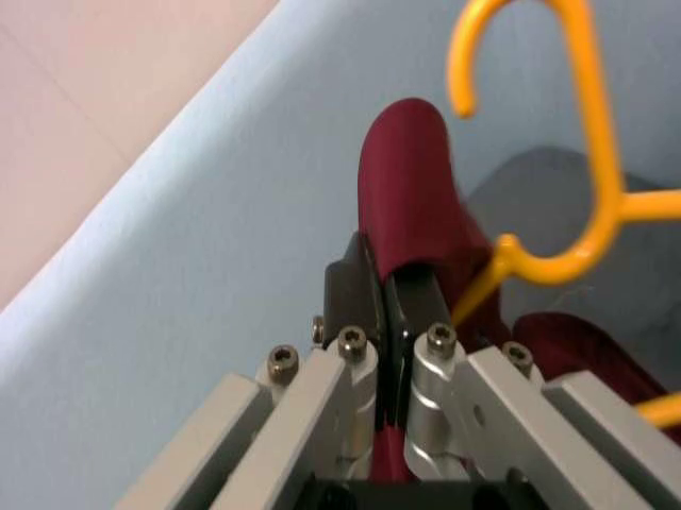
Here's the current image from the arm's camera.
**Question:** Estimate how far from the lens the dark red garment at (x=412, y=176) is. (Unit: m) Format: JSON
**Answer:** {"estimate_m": 0.134}

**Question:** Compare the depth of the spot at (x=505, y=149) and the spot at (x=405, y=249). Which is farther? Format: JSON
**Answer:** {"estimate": "spot at (x=505, y=149)"}

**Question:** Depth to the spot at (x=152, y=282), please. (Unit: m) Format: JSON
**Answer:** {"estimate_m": 0.502}

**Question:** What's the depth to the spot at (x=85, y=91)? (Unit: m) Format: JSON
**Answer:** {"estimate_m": 0.507}

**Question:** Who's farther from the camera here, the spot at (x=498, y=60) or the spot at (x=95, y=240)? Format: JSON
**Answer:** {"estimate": "spot at (x=498, y=60)"}

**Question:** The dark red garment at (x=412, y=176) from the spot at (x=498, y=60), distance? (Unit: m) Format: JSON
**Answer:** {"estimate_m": 0.537}

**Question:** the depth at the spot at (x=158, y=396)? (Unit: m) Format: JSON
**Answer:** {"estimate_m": 0.573}

